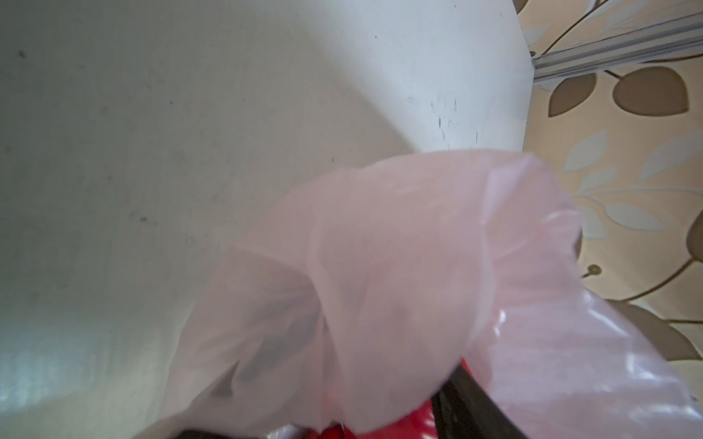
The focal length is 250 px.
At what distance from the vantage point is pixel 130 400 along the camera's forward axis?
96 mm

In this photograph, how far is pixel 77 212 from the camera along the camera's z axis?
0.265 ft

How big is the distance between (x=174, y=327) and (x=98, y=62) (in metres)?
0.09

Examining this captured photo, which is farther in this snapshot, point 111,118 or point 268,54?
point 268,54

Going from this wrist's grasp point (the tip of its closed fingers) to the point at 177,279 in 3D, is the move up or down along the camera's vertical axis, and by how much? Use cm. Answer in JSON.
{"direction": "up", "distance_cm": 2.6}

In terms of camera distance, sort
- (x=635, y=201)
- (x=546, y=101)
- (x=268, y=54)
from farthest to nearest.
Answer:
(x=546, y=101) > (x=635, y=201) > (x=268, y=54)

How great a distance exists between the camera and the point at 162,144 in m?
0.09

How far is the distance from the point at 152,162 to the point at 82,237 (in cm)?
3.2

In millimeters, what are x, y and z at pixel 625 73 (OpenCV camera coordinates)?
(473, -233, 421)

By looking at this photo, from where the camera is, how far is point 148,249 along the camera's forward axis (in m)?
0.10

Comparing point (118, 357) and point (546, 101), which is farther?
point (546, 101)

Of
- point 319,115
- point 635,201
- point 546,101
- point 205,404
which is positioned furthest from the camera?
point 546,101

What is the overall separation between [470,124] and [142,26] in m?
0.29

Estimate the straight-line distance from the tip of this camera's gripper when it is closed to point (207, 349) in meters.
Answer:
0.07

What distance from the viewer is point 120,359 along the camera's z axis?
93 mm

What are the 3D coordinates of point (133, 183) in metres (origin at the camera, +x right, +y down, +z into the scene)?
(-0.079, -0.012, 0.089)

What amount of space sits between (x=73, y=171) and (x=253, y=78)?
73 mm

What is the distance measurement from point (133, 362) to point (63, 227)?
0.05 m

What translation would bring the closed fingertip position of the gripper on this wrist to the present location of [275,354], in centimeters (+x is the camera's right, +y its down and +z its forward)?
(-3.1, 0.2, 0.7)

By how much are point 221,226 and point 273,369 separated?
61 millimetres

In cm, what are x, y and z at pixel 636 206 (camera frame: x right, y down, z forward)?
(46.6, -1.8, 39.9)

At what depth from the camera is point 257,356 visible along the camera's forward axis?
0.274 feet

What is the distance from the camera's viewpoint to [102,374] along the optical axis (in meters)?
0.09

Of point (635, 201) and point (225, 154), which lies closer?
point (225, 154)

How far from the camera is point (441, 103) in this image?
0.23m

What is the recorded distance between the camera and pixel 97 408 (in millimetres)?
90

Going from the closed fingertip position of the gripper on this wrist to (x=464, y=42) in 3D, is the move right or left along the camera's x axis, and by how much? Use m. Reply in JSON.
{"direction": "right", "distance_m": 0.118}
